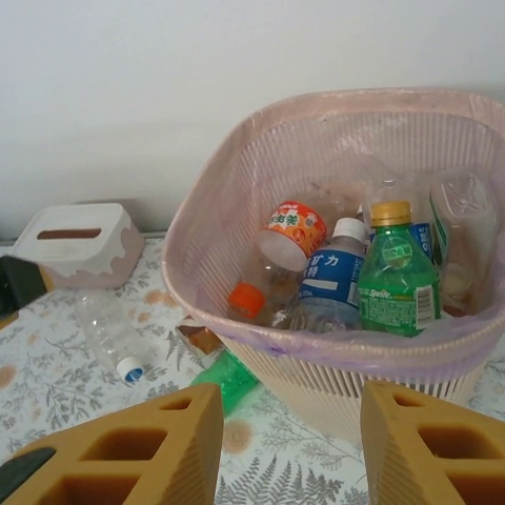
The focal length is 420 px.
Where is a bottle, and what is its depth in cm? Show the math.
Position in the image: (399, 302)
Opposite edges: (361, 271), (433, 267)
Apparent size = sqrt((433 - 361)^2 + (271 - 267)^2) = 72 px
True size ≈ 5.3 cm
Depth = focal length * true size / apparent size = 420 * 5.3 / 72 = 30.9 cm
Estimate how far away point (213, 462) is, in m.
0.085
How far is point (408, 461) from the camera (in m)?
0.061
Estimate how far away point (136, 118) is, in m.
0.622
